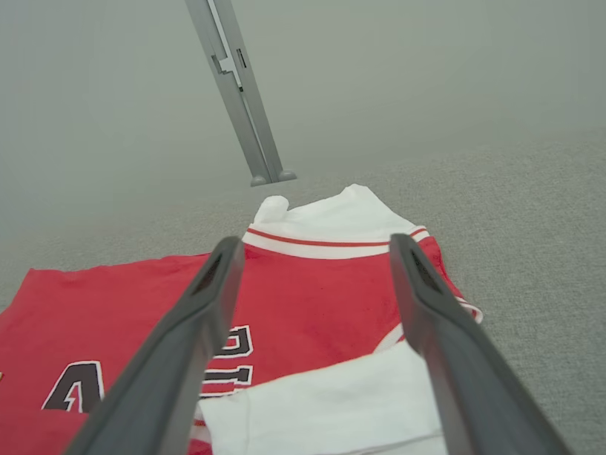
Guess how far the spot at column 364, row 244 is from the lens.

approx. 11.5in

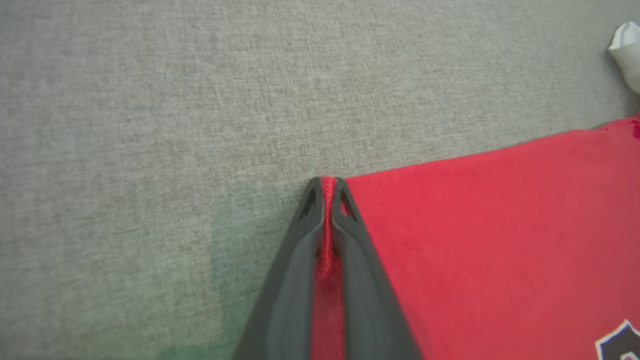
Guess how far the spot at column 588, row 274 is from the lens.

approx. 4.7in

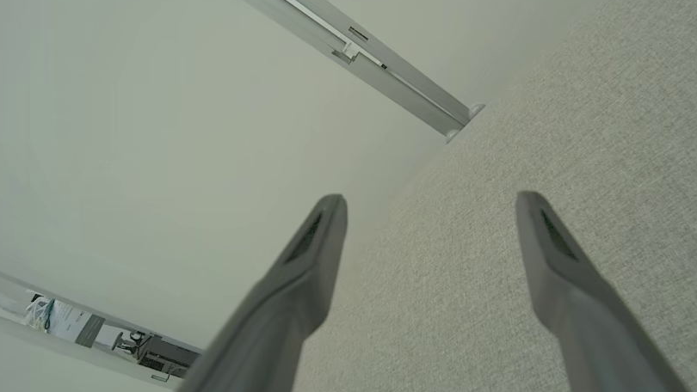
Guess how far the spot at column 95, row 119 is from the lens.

approx. 35.1in

